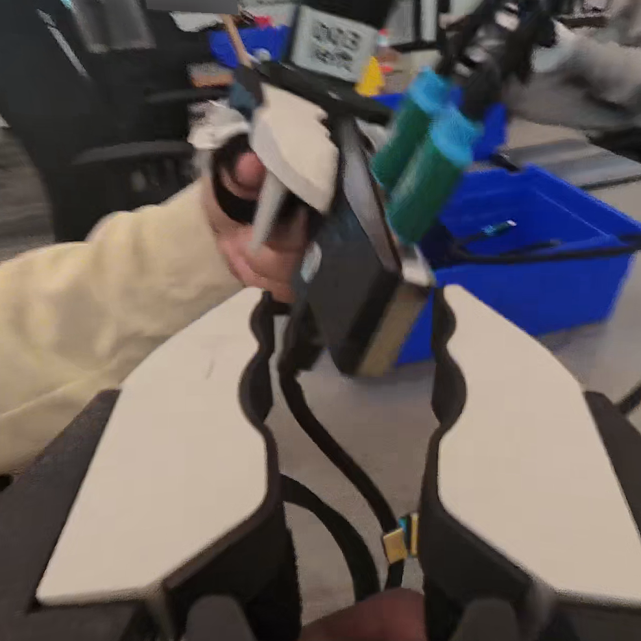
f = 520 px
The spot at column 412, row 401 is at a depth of 45 centimetres.
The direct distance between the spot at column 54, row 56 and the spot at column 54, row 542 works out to 155 centimetres.
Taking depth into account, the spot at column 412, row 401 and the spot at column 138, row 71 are 205 centimetres apart.
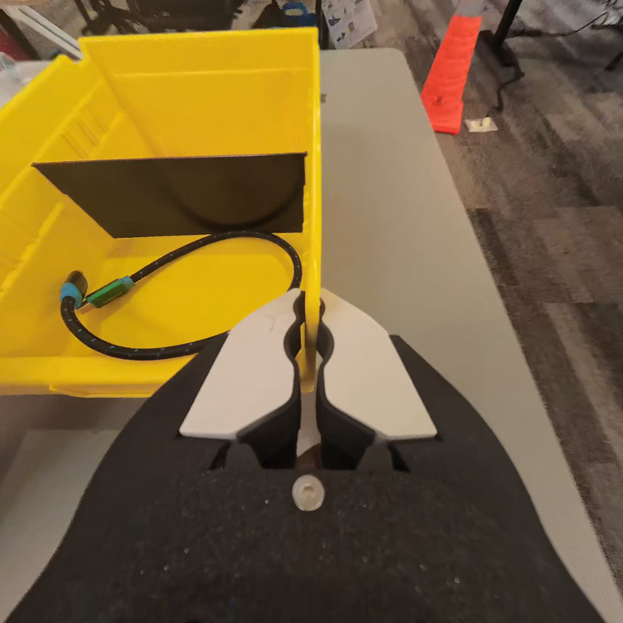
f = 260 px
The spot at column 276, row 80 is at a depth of 25 centimetres.
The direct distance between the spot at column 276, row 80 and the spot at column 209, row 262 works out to 19 centimetres.
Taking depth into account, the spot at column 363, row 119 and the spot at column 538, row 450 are 39 centimetres apart.
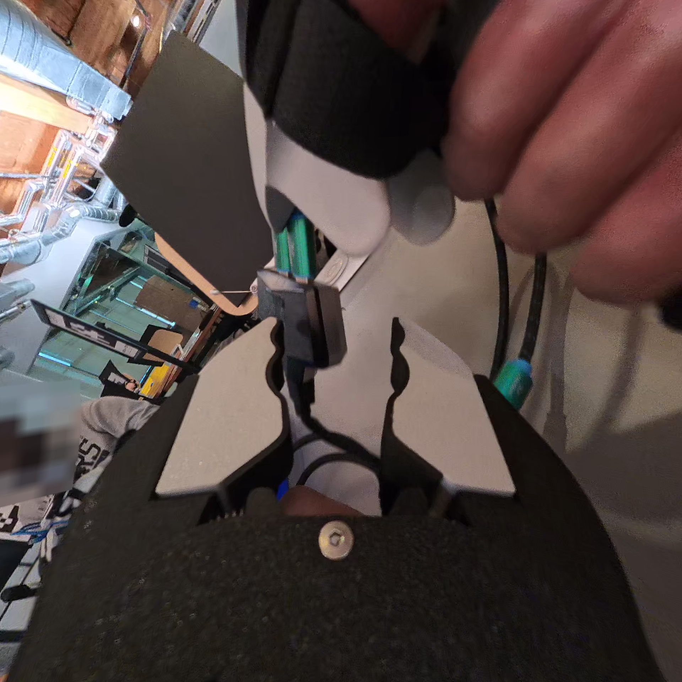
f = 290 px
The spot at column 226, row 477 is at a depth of 6 centimetres.
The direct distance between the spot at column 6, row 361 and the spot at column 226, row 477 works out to 710 centimetres.
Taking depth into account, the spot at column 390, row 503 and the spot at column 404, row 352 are 19 centimetres apart.
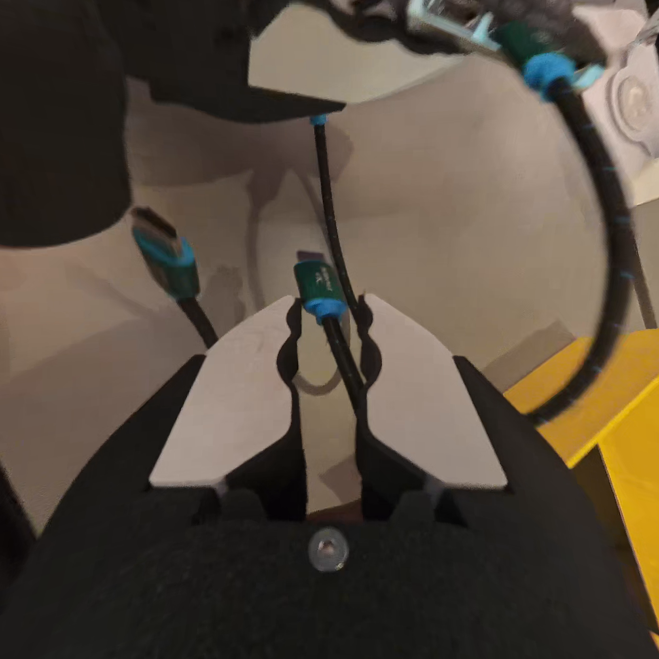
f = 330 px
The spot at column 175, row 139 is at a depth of 20 centimetres.
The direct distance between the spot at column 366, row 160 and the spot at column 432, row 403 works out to 23 centimetres.
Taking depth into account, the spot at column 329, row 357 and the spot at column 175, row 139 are 17 centimetres apart.
